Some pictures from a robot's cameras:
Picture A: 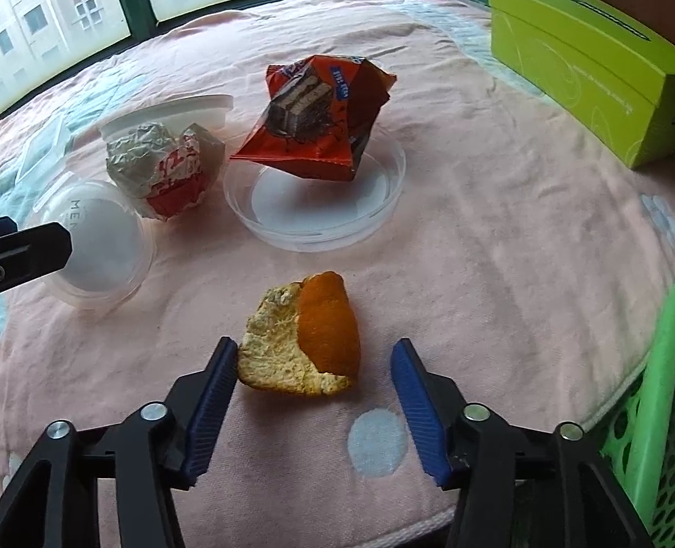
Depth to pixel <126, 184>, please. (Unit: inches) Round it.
5 inches
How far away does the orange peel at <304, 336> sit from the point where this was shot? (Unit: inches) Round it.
4 inches
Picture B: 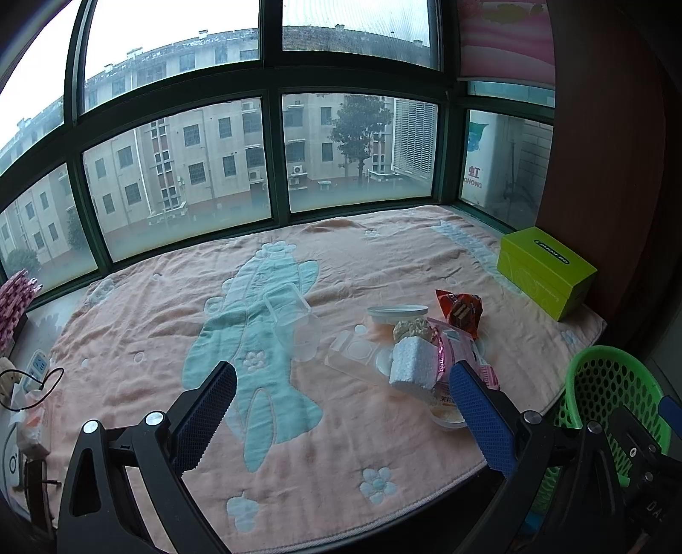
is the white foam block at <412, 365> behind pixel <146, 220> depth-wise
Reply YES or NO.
NO
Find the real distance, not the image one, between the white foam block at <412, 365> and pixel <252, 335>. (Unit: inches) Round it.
10 inches
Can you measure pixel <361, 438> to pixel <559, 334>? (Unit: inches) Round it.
16 inches
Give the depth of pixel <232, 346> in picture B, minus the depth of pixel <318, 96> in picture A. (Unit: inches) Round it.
9 inches
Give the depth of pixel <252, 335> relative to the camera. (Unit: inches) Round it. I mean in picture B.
16 inches
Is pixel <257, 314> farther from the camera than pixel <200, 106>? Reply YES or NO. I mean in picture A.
NO
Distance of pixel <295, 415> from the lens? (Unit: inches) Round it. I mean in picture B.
11 inches
